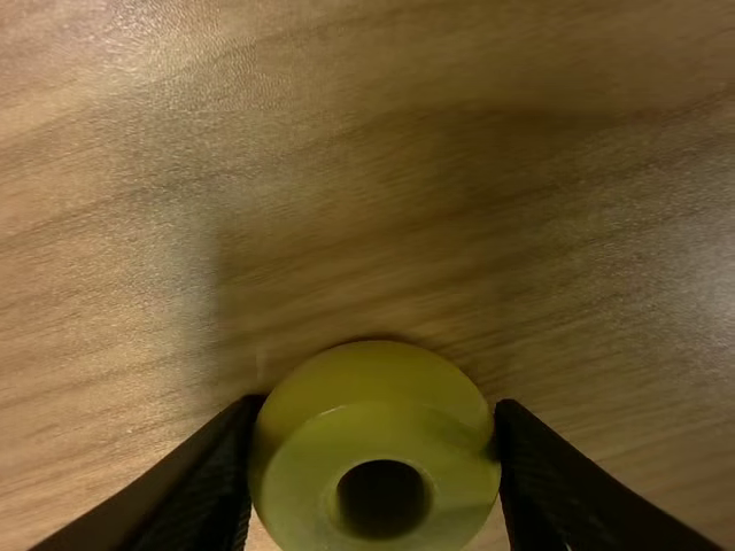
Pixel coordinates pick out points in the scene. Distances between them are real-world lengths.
- est. distance the spot at (208, 258) to the spot at (273, 57): 36 millimeters
- distance from the spot at (441, 70) to the spot at (334, 162): 23 millimeters
- the spot at (639, 270) range from camera: 87 millimeters
- depth reading for the spot at (598, 140): 77 millimeters
- the spot at (273, 57) distance to camera: 69 millimeters
- the spot at (420, 503) depth: 78 millimeters
